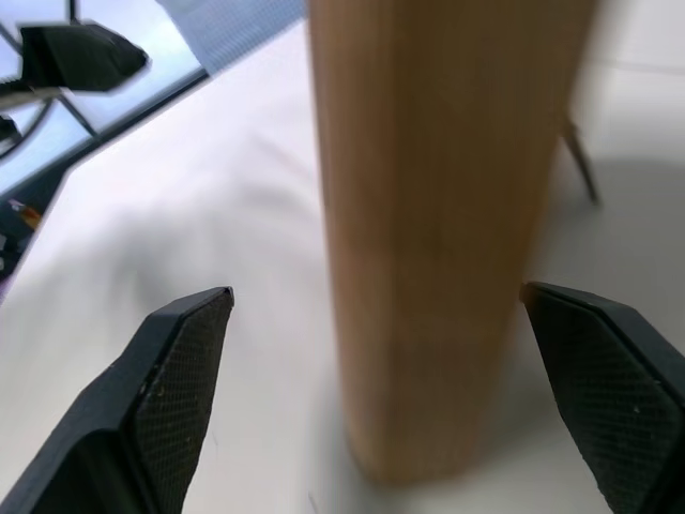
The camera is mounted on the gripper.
- How far is point (381, 329) from where the picture was taken? (in millimeters)
- 81 mm.
- What's the depth of point (432, 289) in this frame? (in millimeters)
- 74 mm.
- I'd like the distance from the camera to point (450, 207). (in millimeters)
- 66 mm.
- what is distance between point (432, 289) and point (450, 207)
(in millimeters)
- 16 mm.
- What's the distance to point (571, 419) from the camera position? (in millimeters)
- 80 mm.
- Which object, point (624, 408) or point (149, 281), has more distance to the camera?
- Point (149, 281).
- Camera distance of point (603, 363)? (in millimeters)
- 71 mm.
- Point (624, 408) is how far from point (381, 329)? (in millimeters)
- 41 mm.
